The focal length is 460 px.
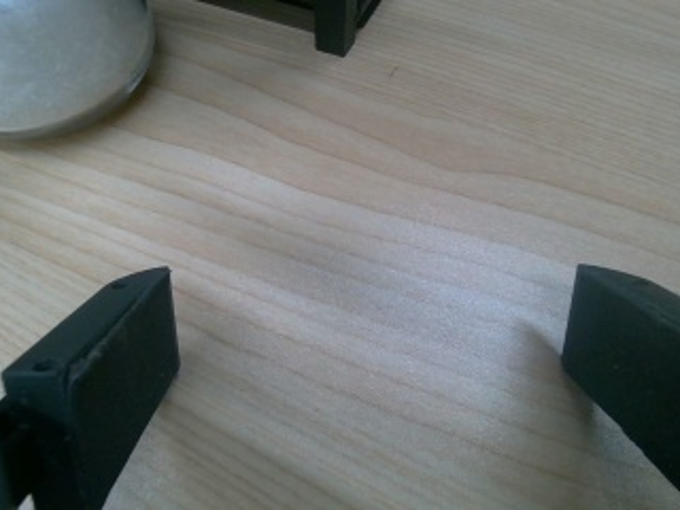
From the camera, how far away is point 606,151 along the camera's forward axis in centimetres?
17.1

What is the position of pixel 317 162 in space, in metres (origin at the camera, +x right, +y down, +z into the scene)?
(-0.008, -0.033, 0.167)

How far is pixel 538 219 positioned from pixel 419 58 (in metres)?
0.087

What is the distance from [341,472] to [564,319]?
7.9 cm

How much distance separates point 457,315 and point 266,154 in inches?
3.45

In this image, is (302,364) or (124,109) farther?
(124,109)

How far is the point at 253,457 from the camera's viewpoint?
12.0 centimetres

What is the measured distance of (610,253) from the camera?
0.494 ft

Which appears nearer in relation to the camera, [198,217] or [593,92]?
[198,217]

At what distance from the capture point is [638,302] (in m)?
0.080

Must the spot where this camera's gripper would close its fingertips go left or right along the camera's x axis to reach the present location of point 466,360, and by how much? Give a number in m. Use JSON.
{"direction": "right", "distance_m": 0.031}

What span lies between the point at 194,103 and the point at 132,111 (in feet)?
0.079

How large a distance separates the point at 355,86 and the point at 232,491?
14.9 cm

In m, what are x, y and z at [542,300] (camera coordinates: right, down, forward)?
(0.062, 0.014, 0.143)

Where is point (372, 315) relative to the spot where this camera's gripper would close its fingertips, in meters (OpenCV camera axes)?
(0.005, 0.012, 0.027)

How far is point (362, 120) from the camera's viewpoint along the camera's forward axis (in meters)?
0.177

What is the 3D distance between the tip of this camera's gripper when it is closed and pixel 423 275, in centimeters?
4.0

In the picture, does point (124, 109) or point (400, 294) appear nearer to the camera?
point (400, 294)

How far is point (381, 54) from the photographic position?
19.5 centimetres

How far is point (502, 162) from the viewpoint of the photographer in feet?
0.552

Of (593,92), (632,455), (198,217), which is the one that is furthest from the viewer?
(593,92)

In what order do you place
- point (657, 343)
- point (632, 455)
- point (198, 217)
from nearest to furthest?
point (657, 343) < point (632, 455) < point (198, 217)

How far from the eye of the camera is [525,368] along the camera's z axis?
133 mm

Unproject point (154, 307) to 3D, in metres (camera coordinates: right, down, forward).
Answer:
(-0.035, 0.010, 0.085)

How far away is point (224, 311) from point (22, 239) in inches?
2.96

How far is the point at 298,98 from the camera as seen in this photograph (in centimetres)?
18.2

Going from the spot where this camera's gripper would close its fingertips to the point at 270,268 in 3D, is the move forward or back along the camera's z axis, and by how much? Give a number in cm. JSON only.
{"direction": "forward", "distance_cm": 3.4}
